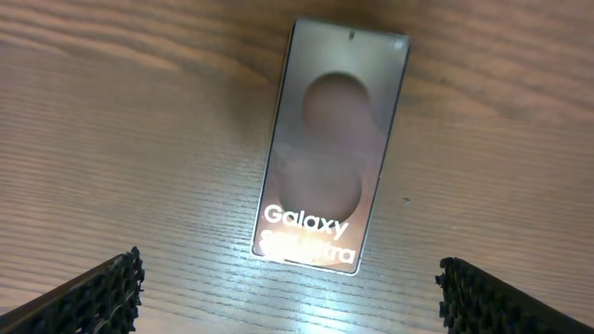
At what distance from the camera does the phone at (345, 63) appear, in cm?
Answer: 19.1 cm
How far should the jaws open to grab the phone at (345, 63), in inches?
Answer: 3.0 in
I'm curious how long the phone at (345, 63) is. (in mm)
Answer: 160 mm
